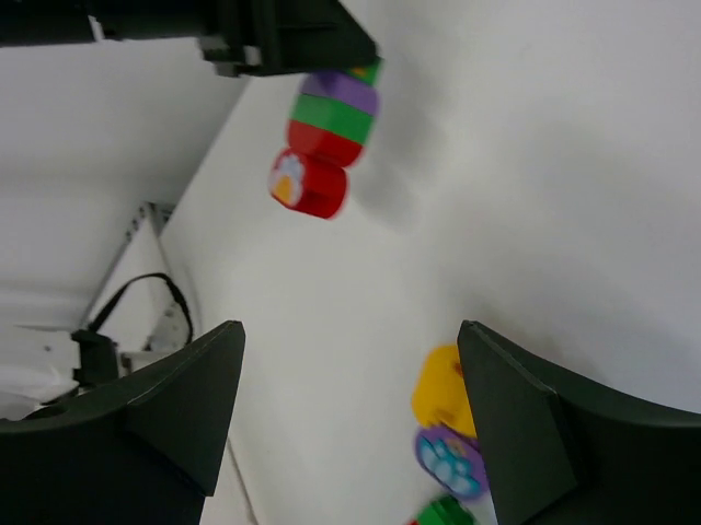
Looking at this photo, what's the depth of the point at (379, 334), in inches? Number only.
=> 15.6
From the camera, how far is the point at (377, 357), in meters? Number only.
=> 0.396
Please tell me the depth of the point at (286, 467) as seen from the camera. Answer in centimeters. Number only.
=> 45.1
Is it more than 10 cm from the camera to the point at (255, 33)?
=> Yes.
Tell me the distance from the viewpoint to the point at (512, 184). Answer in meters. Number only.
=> 0.337
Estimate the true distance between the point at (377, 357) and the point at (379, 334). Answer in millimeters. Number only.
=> 21
